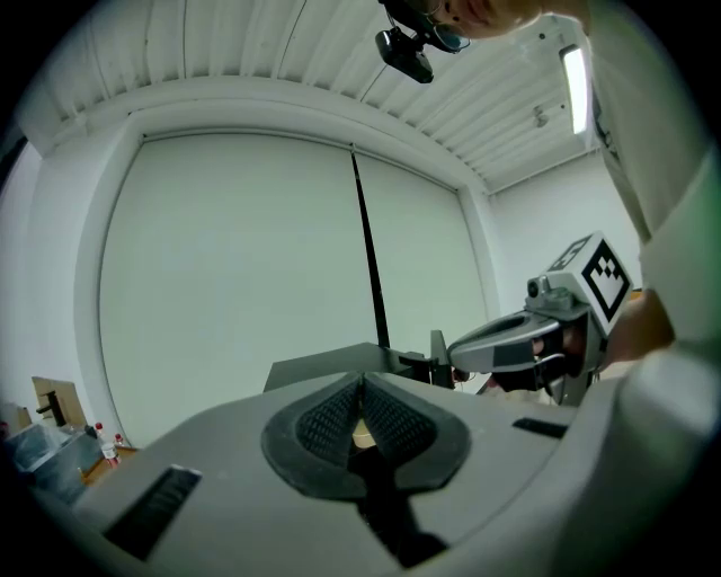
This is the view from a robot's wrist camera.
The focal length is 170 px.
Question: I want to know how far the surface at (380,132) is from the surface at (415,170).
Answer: About 24.8 in.

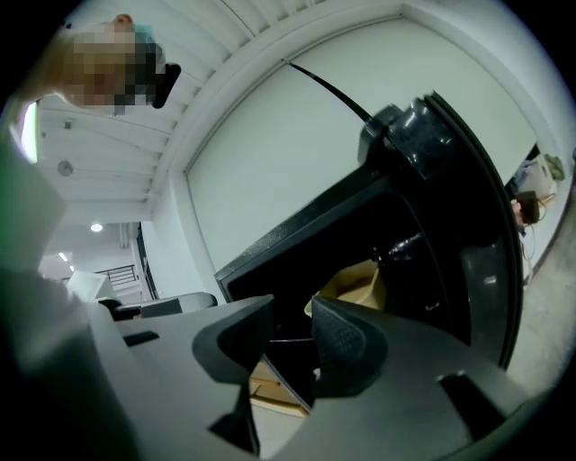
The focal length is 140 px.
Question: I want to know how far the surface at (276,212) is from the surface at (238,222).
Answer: About 15.0 in.

